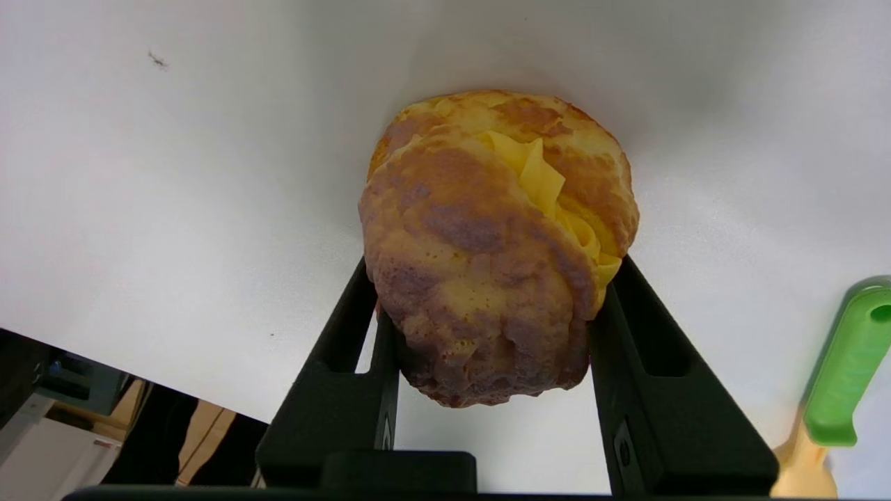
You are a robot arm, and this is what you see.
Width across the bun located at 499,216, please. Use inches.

2.4 in.

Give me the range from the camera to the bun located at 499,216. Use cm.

8.7 cm.

